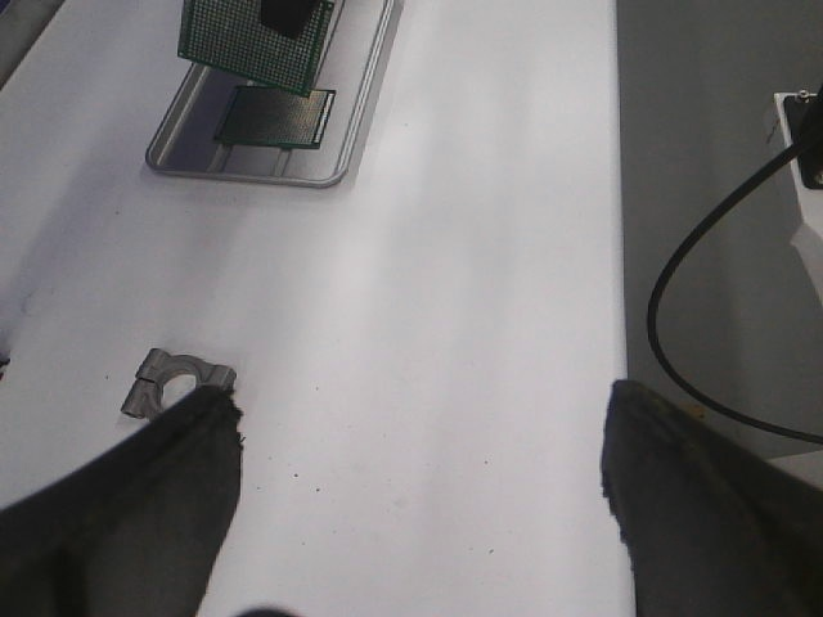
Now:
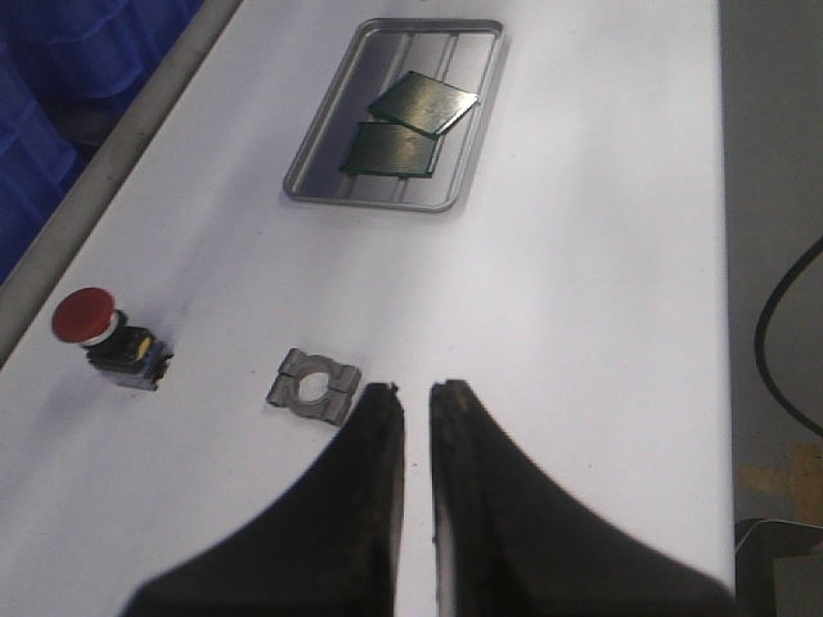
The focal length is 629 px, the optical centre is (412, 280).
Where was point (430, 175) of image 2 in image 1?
[316, 146]
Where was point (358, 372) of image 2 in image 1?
[231, 372]
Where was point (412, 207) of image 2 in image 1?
[296, 182]
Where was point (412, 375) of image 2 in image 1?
[294, 373]
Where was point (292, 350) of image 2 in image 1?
[153, 350]
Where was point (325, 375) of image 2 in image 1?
[193, 378]
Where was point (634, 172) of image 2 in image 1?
[533, 145]
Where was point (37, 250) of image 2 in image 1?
out of view
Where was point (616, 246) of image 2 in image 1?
[516, 223]
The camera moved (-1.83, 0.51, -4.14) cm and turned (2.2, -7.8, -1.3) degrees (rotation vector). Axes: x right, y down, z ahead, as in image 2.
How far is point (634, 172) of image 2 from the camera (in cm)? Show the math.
Match in image 1: (533, 145)
Lens distortion: small
Without the rotation = (533, 145) rotated by (-2.2, 7.8, 1.3) degrees = (626, 169)
Shift in x = 626 - 634 = -8 px, too small to triangulate
Depth ~ 46.4 cm
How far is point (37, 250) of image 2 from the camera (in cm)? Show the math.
Match in image 1: out of view, so can't triangulate
Depth ~ 48.2 cm
